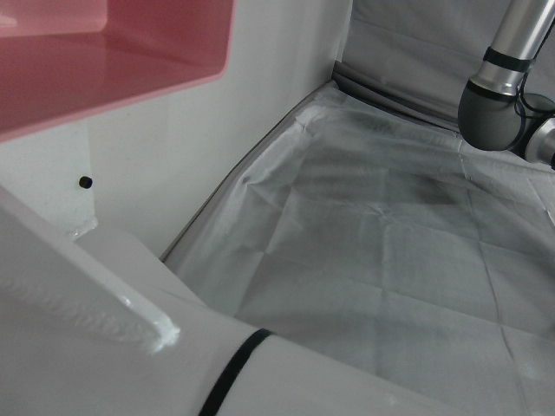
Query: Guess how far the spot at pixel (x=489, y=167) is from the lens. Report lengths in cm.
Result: about 103.8 centimetres
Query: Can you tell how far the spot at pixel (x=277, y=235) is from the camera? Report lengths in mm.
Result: about 635 millimetres
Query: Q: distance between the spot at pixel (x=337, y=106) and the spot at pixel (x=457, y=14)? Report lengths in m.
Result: about 0.405 metres
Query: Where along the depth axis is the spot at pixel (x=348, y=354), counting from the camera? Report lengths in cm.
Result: about 48.5 centimetres
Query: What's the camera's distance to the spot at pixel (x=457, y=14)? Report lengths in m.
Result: about 1.089 metres
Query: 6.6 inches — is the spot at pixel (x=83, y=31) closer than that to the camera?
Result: nope
